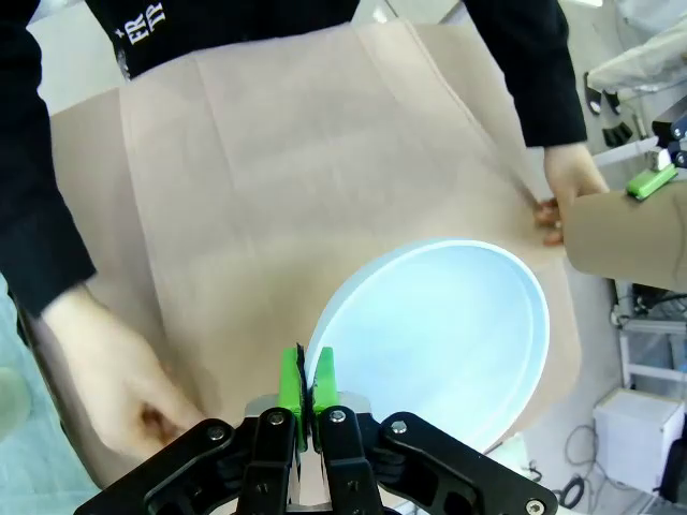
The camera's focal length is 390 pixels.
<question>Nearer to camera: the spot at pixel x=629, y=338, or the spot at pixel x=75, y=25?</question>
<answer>spot at pixel x=75, y=25</answer>
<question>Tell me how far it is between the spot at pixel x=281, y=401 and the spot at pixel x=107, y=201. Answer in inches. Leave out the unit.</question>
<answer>14.0</answer>
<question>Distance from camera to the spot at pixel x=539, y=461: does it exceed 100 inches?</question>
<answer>no</answer>
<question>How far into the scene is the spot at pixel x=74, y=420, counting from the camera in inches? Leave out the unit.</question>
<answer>13.5</answer>
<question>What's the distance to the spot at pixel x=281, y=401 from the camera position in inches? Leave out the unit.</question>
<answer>4.6</answer>
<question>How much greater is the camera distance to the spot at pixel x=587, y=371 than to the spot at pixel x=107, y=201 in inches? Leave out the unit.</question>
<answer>50.7</answer>
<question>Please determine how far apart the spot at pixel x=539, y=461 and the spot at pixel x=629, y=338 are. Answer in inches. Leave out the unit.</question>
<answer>34.7</answer>
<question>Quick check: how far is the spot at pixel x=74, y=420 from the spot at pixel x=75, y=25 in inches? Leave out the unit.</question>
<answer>60.8</answer>
